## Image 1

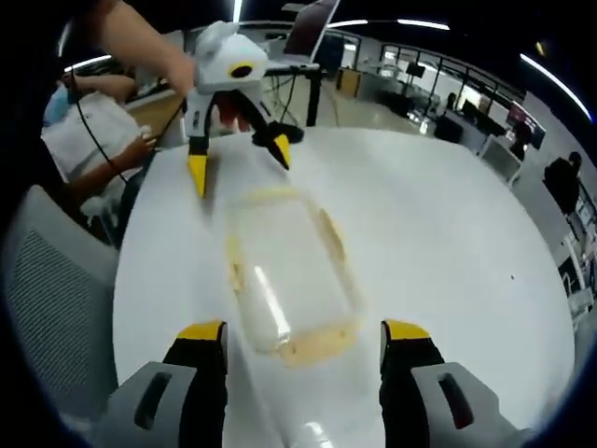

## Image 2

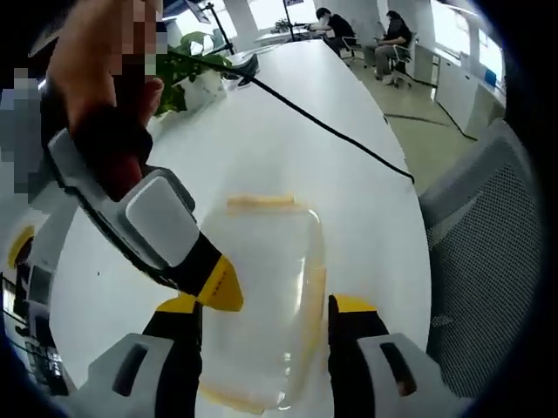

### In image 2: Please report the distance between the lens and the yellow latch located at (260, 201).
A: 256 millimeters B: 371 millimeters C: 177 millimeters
A

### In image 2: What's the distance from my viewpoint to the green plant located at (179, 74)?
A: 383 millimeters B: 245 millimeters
A

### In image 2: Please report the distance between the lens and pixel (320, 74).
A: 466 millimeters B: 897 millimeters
A

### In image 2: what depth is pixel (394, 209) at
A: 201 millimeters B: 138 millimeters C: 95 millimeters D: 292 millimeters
A

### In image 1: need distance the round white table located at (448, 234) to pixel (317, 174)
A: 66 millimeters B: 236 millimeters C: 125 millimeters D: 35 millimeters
B

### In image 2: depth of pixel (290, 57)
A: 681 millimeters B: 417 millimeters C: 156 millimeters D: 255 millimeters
A

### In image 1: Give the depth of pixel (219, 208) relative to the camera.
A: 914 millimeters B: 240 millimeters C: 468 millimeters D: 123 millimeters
B

